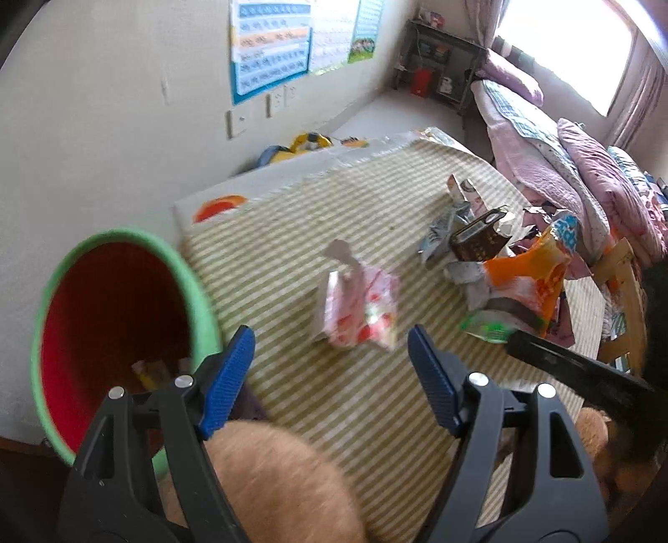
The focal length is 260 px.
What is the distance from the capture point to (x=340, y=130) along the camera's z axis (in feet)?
4.141

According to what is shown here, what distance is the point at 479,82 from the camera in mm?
1313

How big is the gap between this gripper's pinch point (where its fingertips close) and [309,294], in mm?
99

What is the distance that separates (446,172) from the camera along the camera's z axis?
0.373 meters

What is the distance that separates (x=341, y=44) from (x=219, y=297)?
3.790ft

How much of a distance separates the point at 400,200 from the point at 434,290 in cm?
12.8

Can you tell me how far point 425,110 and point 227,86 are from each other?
1.750 meters

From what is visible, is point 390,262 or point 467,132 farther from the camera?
point 467,132

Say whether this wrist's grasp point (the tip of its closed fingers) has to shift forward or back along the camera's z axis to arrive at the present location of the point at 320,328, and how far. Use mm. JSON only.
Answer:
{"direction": "forward", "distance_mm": 60}

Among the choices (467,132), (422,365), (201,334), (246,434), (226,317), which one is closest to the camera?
(422,365)

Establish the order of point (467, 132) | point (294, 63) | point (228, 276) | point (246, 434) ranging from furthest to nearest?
point (467, 132) > point (294, 63) > point (228, 276) > point (246, 434)

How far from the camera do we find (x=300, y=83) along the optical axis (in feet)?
2.454

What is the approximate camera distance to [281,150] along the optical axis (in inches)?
30.23

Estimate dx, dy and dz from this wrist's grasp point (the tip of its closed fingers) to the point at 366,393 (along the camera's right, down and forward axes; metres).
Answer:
(0.027, 0.068, 0.053)

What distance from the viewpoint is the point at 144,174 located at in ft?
1.302

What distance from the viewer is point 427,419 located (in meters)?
0.174

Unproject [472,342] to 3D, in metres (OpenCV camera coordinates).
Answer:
(0.138, 0.078, 0.218)

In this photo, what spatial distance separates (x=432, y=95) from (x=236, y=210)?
96.34 inches

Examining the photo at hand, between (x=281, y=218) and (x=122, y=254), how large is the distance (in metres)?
0.182

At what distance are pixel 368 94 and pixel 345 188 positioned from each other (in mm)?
1556

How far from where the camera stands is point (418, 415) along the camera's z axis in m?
0.176

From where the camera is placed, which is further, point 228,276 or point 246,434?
point 228,276

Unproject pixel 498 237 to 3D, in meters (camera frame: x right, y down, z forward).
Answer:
(0.187, -0.028, 0.246)

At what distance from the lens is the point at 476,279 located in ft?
0.705

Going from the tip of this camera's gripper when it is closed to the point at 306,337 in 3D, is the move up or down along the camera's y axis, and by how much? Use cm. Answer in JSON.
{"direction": "down", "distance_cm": 2.6}

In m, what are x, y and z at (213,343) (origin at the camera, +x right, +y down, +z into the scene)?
(-0.090, 0.061, 0.173)
